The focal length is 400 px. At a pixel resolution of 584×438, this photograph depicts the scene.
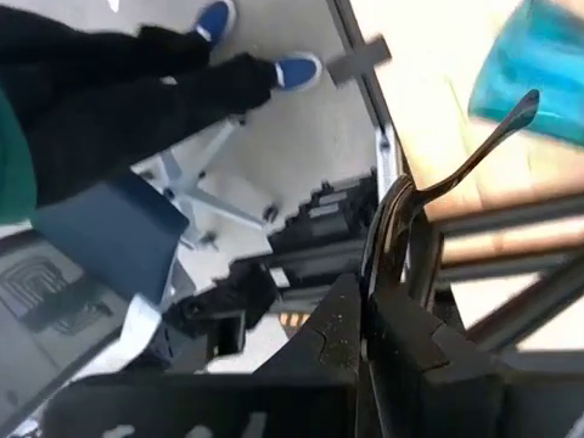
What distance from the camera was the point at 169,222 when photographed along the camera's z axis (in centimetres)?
112.1

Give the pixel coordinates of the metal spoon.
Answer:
[477, 152]

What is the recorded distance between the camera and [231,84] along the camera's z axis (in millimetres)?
1128

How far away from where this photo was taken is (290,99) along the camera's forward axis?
1390mm

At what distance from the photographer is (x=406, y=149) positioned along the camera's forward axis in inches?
15.64

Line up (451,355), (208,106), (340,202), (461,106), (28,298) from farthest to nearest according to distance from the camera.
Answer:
1. (28,298)
2. (208,106)
3. (340,202)
4. (461,106)
5. (451,355)

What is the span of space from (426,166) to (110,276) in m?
1.209

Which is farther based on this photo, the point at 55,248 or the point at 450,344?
the point at 55,248

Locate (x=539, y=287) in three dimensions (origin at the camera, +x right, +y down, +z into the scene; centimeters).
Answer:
(16.4, 4.6, 24.6)

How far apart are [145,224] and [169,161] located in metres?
0.506

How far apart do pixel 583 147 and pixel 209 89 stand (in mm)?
947

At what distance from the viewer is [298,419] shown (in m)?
0.035

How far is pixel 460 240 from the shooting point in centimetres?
40.6

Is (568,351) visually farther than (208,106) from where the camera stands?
No

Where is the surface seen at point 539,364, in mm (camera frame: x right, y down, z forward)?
(301, 177, 449)

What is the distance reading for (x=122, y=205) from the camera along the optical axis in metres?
1.129

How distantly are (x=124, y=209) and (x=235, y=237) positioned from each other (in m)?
0.740

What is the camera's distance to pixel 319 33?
1239 millimetres
